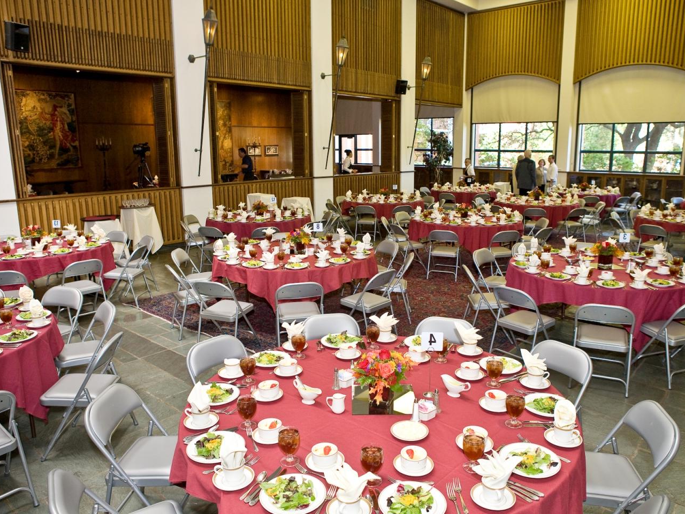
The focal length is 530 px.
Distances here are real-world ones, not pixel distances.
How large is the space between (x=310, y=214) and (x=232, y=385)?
26.6 feet

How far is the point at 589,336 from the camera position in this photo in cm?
458

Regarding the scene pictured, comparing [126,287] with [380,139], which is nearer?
[126,287]

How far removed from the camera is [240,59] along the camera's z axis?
12.0 metres

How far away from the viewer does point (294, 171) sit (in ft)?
46.2

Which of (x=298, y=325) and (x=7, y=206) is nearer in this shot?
(x=298, y=325)

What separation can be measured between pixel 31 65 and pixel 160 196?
3207mm

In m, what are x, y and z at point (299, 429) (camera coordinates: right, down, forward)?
(-0.21, 0.83, 2.56)

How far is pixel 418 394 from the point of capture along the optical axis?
288cm

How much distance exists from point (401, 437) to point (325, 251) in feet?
12.7

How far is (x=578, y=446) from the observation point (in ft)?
7.72

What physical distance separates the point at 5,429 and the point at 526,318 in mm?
4268

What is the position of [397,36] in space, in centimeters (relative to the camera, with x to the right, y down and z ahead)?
(167, -662, 1586)

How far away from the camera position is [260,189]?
13.0 metres

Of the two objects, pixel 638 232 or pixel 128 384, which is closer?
pixel 128 384

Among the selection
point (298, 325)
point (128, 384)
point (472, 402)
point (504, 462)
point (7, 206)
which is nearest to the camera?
point (504, 462)

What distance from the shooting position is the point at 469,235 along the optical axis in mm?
8652

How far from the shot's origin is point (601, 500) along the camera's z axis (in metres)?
2.56

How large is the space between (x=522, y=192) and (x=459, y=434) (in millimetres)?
12541

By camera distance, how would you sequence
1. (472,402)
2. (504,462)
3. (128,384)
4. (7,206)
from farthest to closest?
(7,206)
(128,384)
(472,402)
(504,462)

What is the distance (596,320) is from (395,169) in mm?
12706

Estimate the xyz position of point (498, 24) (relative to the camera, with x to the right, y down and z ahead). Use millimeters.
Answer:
(5237, -7783, 17626)

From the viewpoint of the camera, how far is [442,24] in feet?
57.2
